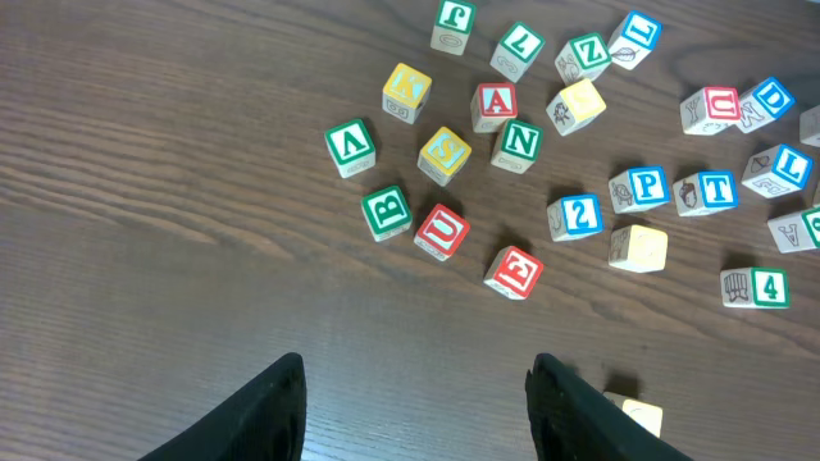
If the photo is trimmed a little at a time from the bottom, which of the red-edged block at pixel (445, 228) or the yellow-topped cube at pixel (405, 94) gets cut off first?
the red-edged block
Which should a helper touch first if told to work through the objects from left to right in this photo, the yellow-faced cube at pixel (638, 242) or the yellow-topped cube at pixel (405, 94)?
the yellow-topped cube
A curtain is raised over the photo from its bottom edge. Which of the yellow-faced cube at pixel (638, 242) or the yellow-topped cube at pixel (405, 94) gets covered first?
the yellow-faced cube
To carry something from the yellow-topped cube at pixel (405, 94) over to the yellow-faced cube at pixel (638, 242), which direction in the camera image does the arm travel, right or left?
right
